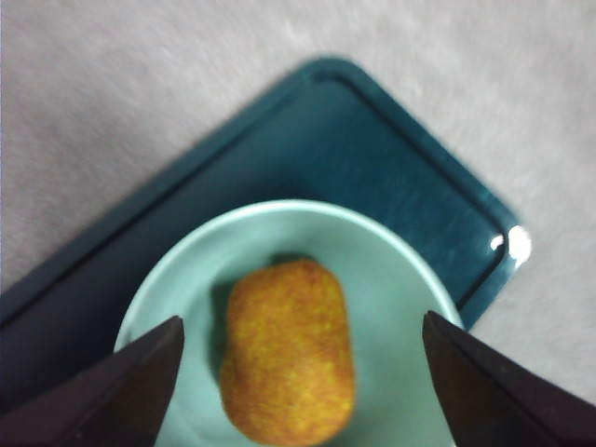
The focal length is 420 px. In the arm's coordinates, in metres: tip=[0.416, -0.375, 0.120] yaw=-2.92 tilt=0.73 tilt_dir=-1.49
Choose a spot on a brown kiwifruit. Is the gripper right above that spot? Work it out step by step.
Brown kiwifruit: at (290, 351)
Going straight down, the gripper lands at: (295, 339)
Error right in the image ≈ -0.003 m
Error up in the image ≈ -0.004 m
Image right, in the arm's axes = (cos(yaw), sin(yaw)) = (cos(-2.92), sin(-2.92)) = (-0.976, -0.220)
Image up, in the arm's axes = (-sin(yaw), cos(yaw)) = (0.220, -0.976)
Move = error right × image right + error up × image up = -0.003 × (-0.976, -0.220) + (-0.004) × (0.220, -0.976) = (0.002, 0.005) m
Target = tip + move = (0.416, -0.375) + (0.002, 0.005) = (0.418, -0.370) m
Length of the move = √(0.002² + 0.005²) = 0.005 m
Lined up (within 0.02 m)? 0.005 < 0.02, so yes
